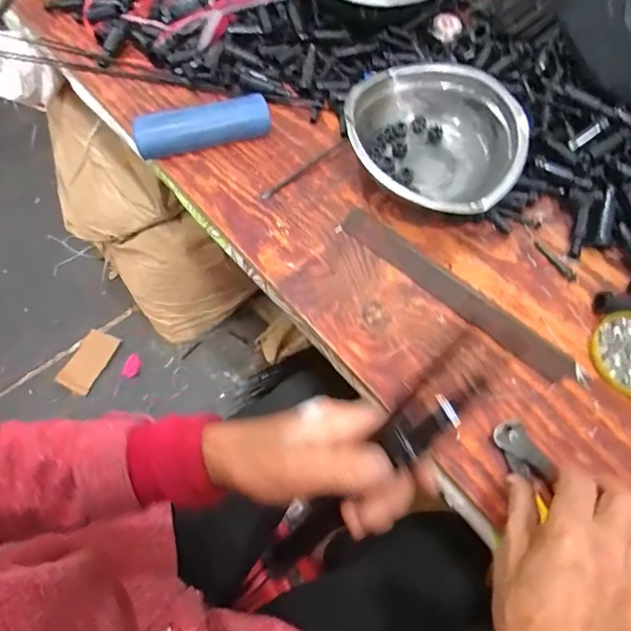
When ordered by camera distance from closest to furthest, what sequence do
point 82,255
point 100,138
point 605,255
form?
1. point 605,255
2. point 100,138
3. point 82,255

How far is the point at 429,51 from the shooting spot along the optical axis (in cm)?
62.7

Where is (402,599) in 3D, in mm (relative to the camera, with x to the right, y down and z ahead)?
(99, 322, 518)

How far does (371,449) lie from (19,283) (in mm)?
1490

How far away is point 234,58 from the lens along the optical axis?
61.2cm

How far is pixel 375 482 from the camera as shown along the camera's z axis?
274 millimetres

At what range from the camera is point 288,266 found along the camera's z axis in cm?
49.0

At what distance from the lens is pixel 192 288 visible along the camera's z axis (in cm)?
112.9

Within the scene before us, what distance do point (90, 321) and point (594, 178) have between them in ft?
4.069

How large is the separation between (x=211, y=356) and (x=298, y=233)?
2.671 ft

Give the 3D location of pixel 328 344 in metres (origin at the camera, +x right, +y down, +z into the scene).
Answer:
(0.013, 0.029, 0.456)

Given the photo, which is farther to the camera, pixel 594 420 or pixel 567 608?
pixel 594 420

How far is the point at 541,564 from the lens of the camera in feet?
0.922

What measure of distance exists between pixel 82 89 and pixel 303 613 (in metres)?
0.739

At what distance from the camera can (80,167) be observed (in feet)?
3.095

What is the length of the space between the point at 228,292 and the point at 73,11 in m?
0.652

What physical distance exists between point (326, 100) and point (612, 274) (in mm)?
402

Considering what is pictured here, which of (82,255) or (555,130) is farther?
(82,255)

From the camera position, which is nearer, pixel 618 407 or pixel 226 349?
pixel 618 407

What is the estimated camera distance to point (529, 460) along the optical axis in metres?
0.389

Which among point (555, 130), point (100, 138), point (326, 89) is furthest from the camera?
point (100, 138)

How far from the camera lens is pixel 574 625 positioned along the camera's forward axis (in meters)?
0.259

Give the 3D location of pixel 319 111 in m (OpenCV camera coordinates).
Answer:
(0.006, -0.266, 0.595)
